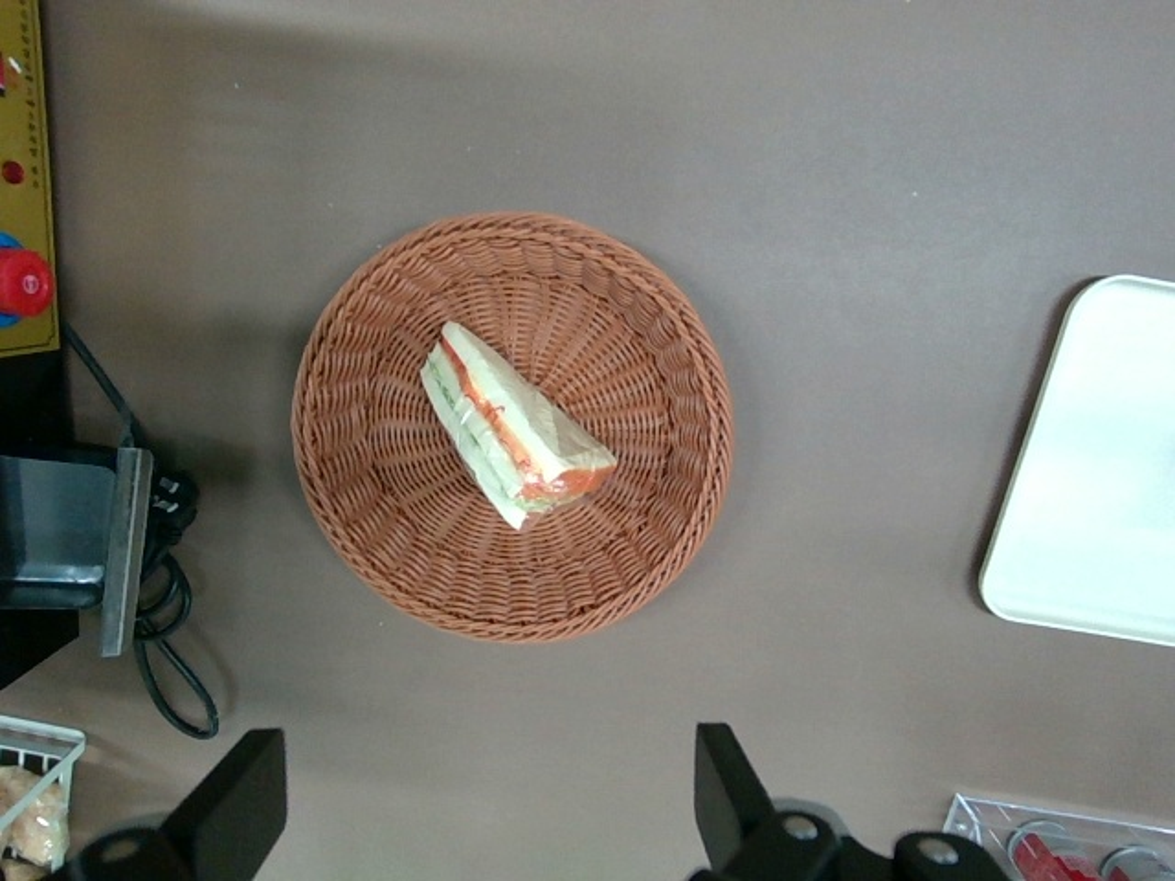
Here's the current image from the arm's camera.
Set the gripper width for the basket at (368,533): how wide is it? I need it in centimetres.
29.1 centimetres or so.
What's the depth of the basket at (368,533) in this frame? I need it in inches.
20.0 inches.
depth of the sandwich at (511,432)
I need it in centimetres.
42.1 centimetres from the camera.
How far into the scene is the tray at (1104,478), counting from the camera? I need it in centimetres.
Maybe 53.2 centimetres.
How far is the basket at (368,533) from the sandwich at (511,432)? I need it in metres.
Looks like 0.159 metres.
